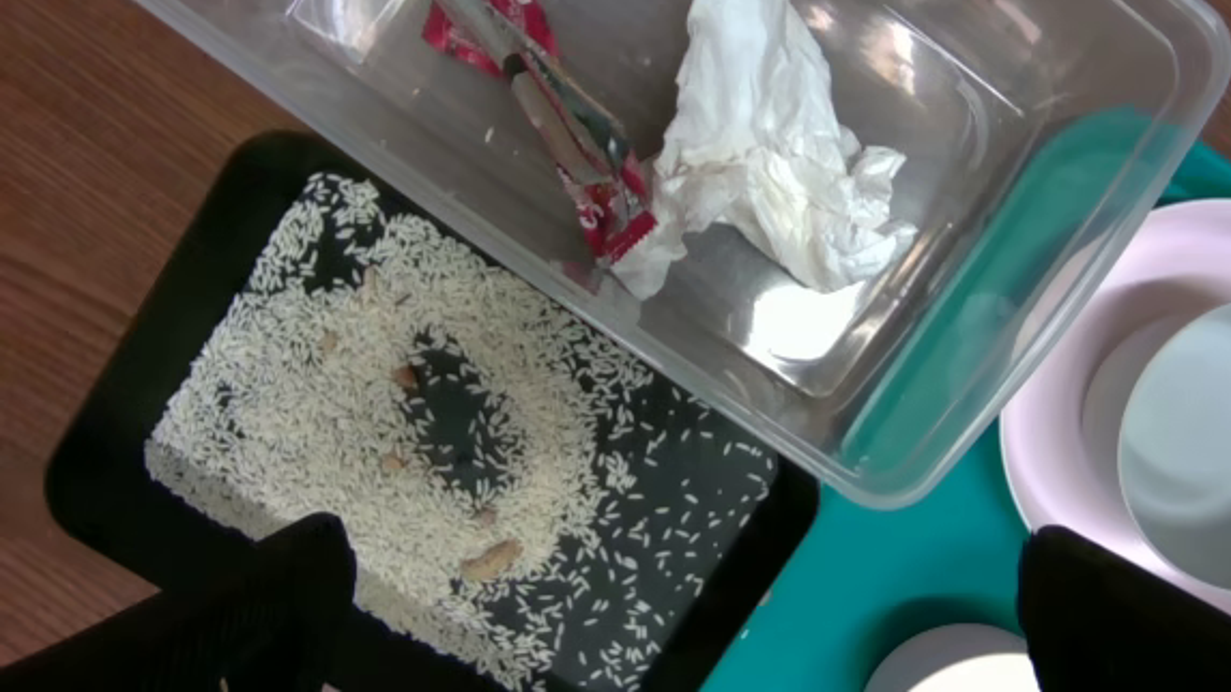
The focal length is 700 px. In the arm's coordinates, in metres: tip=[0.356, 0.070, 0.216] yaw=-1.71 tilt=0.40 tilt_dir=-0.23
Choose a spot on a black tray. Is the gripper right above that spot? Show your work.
Black tray: pixel (117, 510)
Spot straight below the gripper: (671, 394)
Offset right in the picture ≈ -0.248 m
Offset up in the picture ≈ -0.072 m
Picture right, in the arm's axes = (cos(yaw), sin(yaw)) = (cos(-1.71), sin(-1.71)) = (-0.139, -0.990)
Picture up, in the arm's axes = (-sin(yaw), cos(yaw)) = (0.990, -0.139)
Move = offset right × picture right + offset up × picture up = -0.248 × (-0.139, -0.990) + (-0.072) × (0.990, -0.139) = (-0.037, 0.256) m
Goal = tip + move = (0.356, 0.070) + (-0.037, 0.256) = (0.319, 0.326) m
Length of the move = √((-0.037)² + 0.256²) = 0.259 m
Lined up (within 0.02 m)? 0.259 ≥ 0.02, so no
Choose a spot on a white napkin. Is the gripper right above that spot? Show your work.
White napkin: pixel (761, 166)
Spot straight below the gripper: (671, 394)
Offset right in the picture ≈ 0.034 m
Offset up in the picture ≈ 0.077 m
Picture right, in the arm's axes = (cos(yaw), sin(yaw)) = (cos(-1.71), sin(-1.71)) = (-0.139, -0.990)
Picture up, in the arm's axes = (-sin(yaw), cos(yaw)) = (0.990, -0.139)
Move = offset right × picture right + offset up × picture up = 0.034 × (-0.139, -0.990) + 0.077 × (0.990, -0.139) = (0.072, -0.044) m
Goal = tip + move = (0.356, 0.070) + (0.072, -0.044) = (0.428, 0.026) m
Length of the move = √(0.072² + (-0.044)²) = 0.084 m
Lined up (within 0.02 m)? 0.084 ≥ 0.02, so no
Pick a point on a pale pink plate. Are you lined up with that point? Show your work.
Pale pink plate: pixel (1219, 252)
Spot straight below the gripper: (671, 394)
Offset right in the picture ≈ 0.244 m
Offset up in the picture ≈ 0.048 m
Picture right, in the arm's axes = (cos(yaw), sin(yaw)) = (cos(-1.71), sin(-1.71)) = (-0.139, -0.990)
Picture up, in the arm's axes = (-sin(yaw), cos(yaw)) = (0.990, -0.139)
Move = offset right × picture right + offset up × picture up = 0.244 × (-0.139, -0.990) + 0.048 × (0.990, -0.139) = (0.014, -0.248) m
Goal = tip + move = (0.356, 0.070) + (0.014, -0.248) = (0.370, -0.178) m
Length of the move = √(0.014² + (-0.248)²) = 0.248 m
Lined up (within 0.02 m)? 0.248 ≥ 0.02, so no
